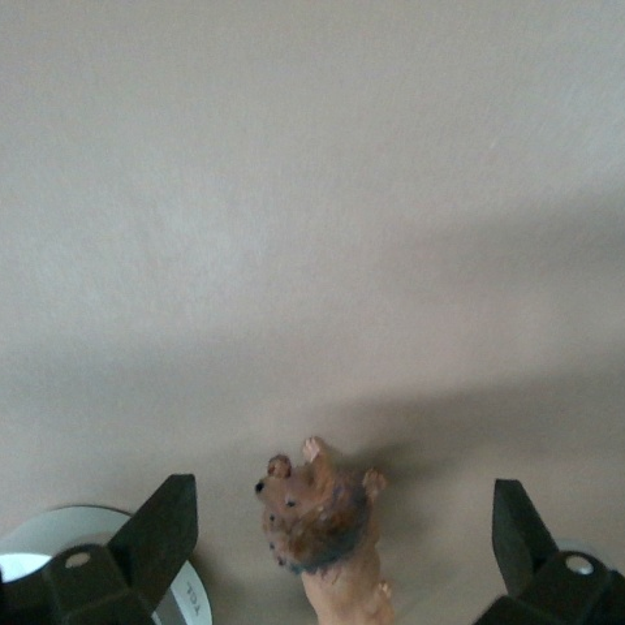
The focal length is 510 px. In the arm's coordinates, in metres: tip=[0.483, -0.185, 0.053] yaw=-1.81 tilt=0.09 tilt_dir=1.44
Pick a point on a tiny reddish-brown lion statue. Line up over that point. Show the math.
Tiny reddish-brown lion statue: pixel (324, 537)
Spot straight below the gripper: (347, 503)
Offset right in the picture ≈ -0.006 m
Offset up in the picture ≈ -0.008 m
Picture right, in the arm's axes = (cos(yaw), sin(yaw)) = (cos(-1.81), sin(-1.81)) = (-0.237, -0.972)
Picture up, in the arm's axes = (-sin(yaw), cos(yaw)) = (0.972, -0.237)
Move = offset right * picture right + offset up * picture up = -0.006 * (-0.237, -0.972) + (-0.008) * (0.972, -0.237) = (-0.006, 0.008) m
Target = tip + move = (0.483, -0.185) + (-0.006, 0.008) = (0.477, -0.177) m
Length of the move = sqrt((-0.006)^2 + 0.008^2) = 0.010 m
Already lined up (within 0.02 m)? 0.010 < 0.02, so yes
